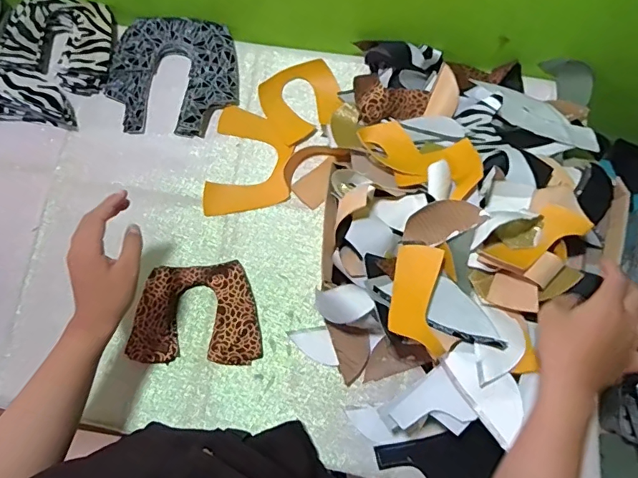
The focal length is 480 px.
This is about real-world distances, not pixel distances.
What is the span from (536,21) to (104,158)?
25.27 inches

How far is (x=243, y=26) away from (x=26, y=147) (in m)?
0.382

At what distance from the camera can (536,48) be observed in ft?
2.365

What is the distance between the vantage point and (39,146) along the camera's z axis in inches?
27.60

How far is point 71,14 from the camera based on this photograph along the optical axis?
0.724 meters

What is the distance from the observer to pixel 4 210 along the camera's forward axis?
681 millimetres

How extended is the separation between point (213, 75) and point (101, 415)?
1.653 feet

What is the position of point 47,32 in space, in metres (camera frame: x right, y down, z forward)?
(-0.426, -0.324, 0.731)

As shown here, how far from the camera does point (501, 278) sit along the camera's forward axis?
0.555 meters

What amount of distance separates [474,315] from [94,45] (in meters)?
0.663

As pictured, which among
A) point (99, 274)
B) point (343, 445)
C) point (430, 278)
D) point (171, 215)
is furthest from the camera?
point (171, 215)

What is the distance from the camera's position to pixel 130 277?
471 millimetres

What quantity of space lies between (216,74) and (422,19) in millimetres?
311

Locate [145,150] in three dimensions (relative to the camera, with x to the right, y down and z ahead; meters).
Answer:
(-0.259, -0.131, 0.700)

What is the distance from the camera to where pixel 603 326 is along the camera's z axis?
42.9 cm

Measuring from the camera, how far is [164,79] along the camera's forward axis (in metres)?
0.736

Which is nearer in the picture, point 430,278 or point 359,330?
point 430,278

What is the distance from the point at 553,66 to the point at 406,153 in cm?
30.4

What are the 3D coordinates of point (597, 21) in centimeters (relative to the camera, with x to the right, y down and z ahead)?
(37.8, -29.5, 67.1)

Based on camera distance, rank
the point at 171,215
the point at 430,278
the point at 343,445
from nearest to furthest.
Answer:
the point at 430,278, the point at 343,445, the point at 171,215

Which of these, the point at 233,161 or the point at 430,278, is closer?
the point at 430,278

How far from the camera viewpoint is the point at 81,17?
2.364ft
